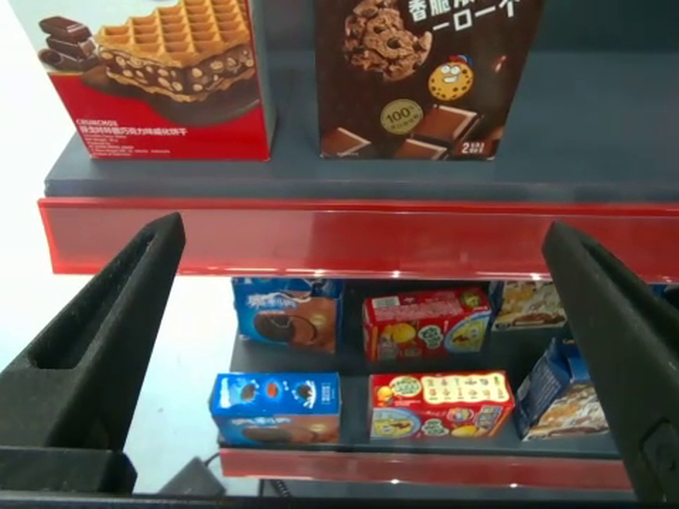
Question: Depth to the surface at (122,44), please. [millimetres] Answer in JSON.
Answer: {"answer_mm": 197}

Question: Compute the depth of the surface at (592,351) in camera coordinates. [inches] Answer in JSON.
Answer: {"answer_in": 4.1}

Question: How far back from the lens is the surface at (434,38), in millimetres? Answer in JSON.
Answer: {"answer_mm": 195}

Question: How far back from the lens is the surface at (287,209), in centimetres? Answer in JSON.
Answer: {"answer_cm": 22.8}

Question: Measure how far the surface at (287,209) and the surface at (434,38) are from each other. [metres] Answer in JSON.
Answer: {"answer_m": 0.101}

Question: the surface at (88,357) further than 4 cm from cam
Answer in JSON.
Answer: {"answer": true}

